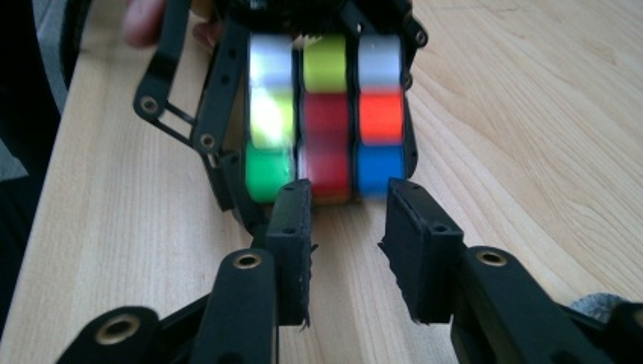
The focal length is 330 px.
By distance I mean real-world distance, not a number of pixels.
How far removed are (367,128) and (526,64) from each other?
0.711 ft

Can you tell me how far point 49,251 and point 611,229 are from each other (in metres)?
0.282

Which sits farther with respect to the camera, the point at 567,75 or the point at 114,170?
the point at 567,75

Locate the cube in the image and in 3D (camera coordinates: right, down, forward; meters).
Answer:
[326, 120], at (0.002, -0.024, 0.132)

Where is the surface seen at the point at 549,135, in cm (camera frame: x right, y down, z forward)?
(15.4, -3.1, 22.0)

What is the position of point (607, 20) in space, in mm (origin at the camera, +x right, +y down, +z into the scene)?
(287, -162, 329)

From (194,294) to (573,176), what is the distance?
0.223 m

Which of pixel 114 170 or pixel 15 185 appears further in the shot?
pixel 15 185

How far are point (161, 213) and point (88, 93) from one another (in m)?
0.104

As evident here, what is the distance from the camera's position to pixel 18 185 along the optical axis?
23.9 centimetres

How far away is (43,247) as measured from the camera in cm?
14.4

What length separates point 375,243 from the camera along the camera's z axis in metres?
0.161

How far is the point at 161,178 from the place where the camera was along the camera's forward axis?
0.171 meters

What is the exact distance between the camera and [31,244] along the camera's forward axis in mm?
144

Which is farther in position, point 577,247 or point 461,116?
point 461,116

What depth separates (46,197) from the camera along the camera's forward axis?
0.157 m

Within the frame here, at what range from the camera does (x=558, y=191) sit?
0.192 m

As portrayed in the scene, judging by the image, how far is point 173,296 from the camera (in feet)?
0.451
